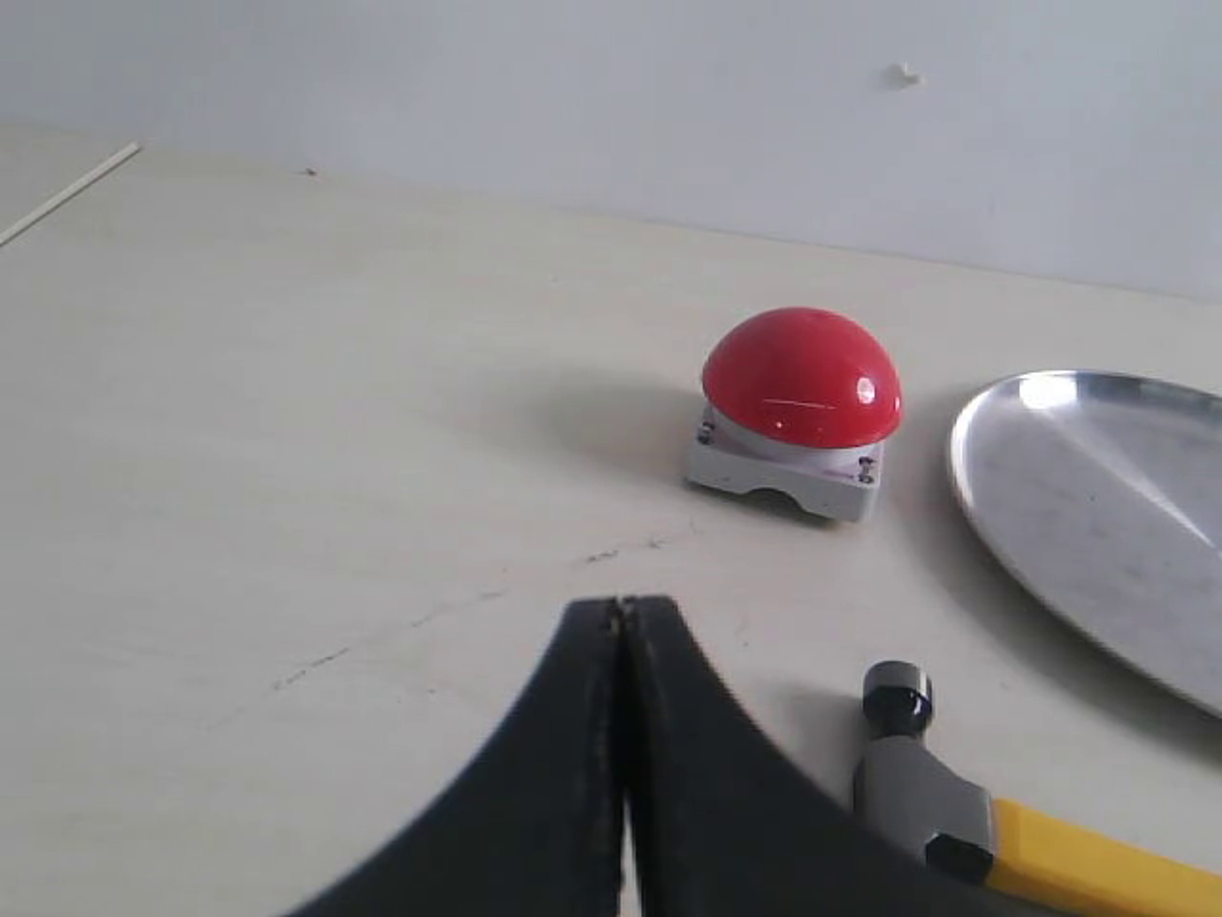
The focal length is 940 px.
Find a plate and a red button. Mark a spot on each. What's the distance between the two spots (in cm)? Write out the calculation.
Plate: pixel (1083, 472), depth ≈ 48.3 cm
Red button: pixel (799, 377), depth ≈ 41.0 cm
Difference in the image plane ≈ 16.6 cm
Depth difference = 48.3 − 41.0 = 7.3 cm
Total distance = √(difference in the image plane² + depth difference²) = √(16.6² + 7.3²) = 18.1 cm
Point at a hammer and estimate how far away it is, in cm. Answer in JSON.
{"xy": [990, 841], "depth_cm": 27.0}
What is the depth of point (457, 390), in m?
0.478
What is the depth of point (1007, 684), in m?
0.360
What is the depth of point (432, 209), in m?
0.660
